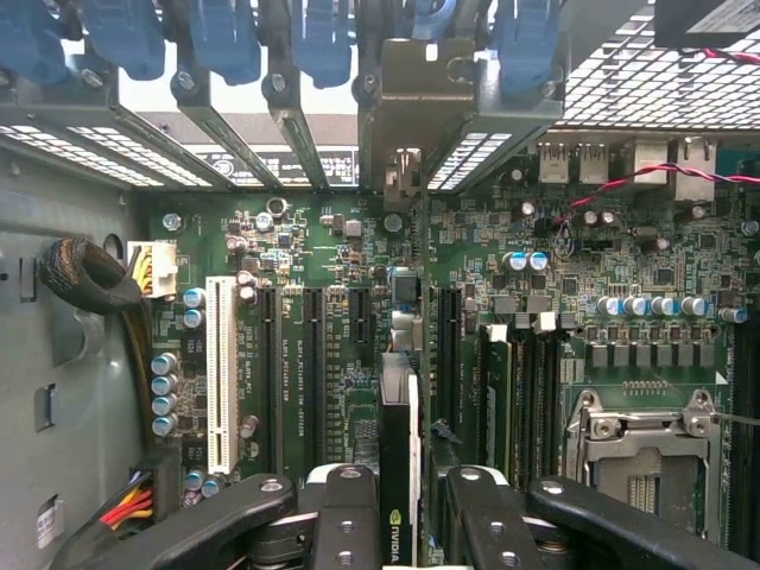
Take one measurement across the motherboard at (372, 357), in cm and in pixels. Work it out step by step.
Real size ≈ 27.1 cm
Edges: (154, 362), (734, 350)
Size in pixels = sqrt((734 - 154)^2 + (362 - 350)^2) = 580 px
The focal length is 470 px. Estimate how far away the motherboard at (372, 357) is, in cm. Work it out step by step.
Distance from the camera = focal length * real size / size in pixels = 470 * 27.1 / 580 = 22.0 cm
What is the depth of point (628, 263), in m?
0.22
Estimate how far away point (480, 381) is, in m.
0.22
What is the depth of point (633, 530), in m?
0.08
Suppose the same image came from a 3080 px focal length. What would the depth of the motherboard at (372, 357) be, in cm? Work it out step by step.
Distance from the camera = focal length * real size / size in pixels = 3080 * 27.1 / 580 = 143.9 cm
